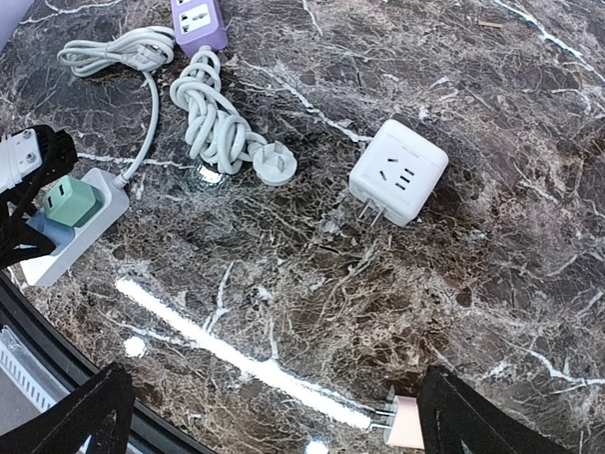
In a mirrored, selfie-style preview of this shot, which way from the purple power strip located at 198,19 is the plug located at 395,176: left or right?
Left.
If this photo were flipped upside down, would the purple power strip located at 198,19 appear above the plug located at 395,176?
No.
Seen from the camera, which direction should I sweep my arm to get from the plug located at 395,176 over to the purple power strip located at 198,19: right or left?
Left.
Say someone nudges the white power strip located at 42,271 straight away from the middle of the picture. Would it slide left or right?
Left.
